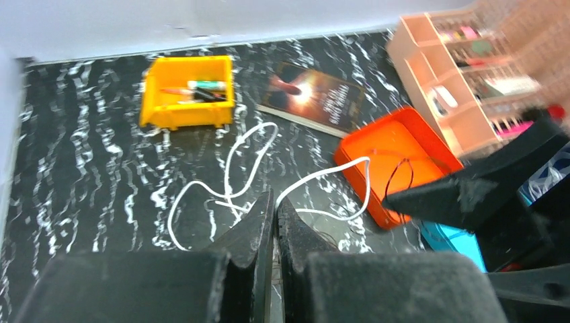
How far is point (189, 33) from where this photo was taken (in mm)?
667

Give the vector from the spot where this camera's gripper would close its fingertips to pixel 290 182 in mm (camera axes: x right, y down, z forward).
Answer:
(24, 16, 412)

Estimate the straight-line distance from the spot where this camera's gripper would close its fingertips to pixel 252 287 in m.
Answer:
0.100

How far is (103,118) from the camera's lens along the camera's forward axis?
584 millimetres

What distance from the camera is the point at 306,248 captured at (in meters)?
0.079

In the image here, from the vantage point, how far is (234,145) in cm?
58.2

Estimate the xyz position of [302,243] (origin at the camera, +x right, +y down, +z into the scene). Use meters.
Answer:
(0.006, 0.023, 0.083)

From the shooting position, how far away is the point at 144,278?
1.25 inches

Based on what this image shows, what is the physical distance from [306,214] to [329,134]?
17.8cm

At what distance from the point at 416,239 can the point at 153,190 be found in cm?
49.5

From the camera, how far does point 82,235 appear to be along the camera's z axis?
49.4 cm

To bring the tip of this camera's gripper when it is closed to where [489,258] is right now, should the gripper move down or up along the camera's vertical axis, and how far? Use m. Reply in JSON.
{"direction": "down", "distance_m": 0.050}

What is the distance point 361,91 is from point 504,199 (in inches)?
19.05

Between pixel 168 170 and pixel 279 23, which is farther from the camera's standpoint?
pixel 279 23

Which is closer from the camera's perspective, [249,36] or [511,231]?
[511,231]

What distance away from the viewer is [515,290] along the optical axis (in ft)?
0.463

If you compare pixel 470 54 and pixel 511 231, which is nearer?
pixel 511 231

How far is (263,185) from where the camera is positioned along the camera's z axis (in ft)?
1.818

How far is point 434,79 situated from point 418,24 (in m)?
0.142

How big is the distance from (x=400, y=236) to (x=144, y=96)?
0.558 meters

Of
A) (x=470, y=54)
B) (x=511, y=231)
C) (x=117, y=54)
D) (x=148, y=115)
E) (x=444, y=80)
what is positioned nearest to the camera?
(x=511, y=231)

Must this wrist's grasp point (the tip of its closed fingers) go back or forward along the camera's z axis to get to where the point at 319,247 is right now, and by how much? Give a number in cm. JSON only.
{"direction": "back", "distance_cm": 6.9}

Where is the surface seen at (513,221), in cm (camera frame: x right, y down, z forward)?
(16.2, 4.0, 19.8)

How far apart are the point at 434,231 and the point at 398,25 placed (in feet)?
1.491

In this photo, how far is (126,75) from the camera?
0.628m

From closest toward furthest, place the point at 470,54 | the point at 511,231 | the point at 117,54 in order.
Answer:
1. the point at 511,231
2. the point at 117,54
3. the point at 470,54

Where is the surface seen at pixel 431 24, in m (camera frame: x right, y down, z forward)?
(0.335, -0.309, 0.637)
